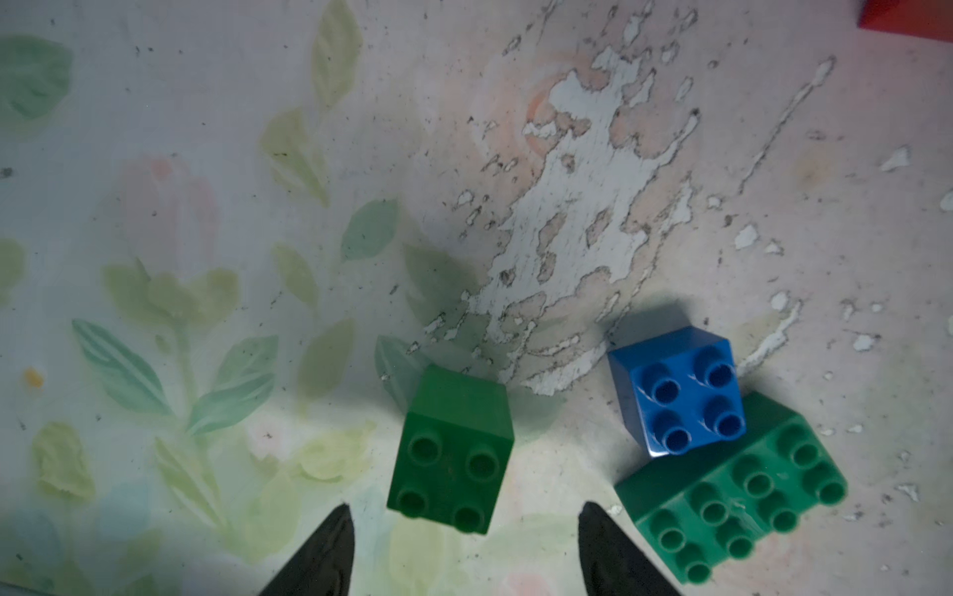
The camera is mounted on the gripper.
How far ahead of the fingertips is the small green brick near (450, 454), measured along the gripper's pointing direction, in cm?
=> 0.8
